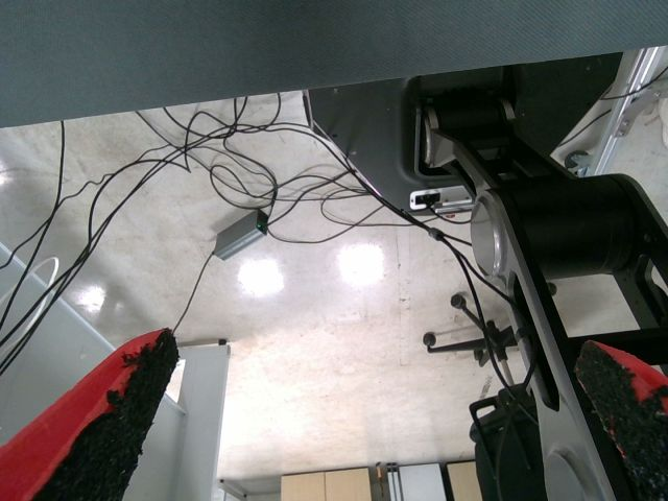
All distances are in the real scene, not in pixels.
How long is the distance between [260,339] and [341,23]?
1.981 metres

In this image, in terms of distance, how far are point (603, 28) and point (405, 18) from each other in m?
0.084

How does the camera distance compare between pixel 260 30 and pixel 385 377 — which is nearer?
pixel 260 30

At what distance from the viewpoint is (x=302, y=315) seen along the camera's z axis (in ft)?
6.173

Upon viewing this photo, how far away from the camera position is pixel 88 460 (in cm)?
6.4

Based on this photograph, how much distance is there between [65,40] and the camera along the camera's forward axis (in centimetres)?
15.6

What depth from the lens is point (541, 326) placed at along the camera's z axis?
0.386 m

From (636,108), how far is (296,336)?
1.595 m

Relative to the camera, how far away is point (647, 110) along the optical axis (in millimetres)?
1161

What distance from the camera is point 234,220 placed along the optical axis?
1.430 metres

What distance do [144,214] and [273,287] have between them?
0.581m

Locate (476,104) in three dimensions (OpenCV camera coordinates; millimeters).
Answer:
(264, -292, 787)

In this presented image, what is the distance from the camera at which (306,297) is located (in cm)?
178.3

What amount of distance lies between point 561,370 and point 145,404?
1.188 feet

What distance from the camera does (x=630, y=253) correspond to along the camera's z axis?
18.00 inches

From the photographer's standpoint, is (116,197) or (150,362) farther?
(116,197)

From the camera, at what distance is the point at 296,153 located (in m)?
1.238

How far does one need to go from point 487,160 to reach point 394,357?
1.643m

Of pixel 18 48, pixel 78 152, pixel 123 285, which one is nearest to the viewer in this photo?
pixel 18 48

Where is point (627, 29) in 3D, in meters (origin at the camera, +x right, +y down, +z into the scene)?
(0.119, -0.093, 0.167)

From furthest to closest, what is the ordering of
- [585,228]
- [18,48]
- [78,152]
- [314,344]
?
[314,344] → [78,152] → [585,228] → [18,48]

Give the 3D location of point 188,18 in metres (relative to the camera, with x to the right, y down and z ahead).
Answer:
(-0.058, -0.090, 0.153)

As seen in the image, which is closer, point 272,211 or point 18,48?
point 18,48
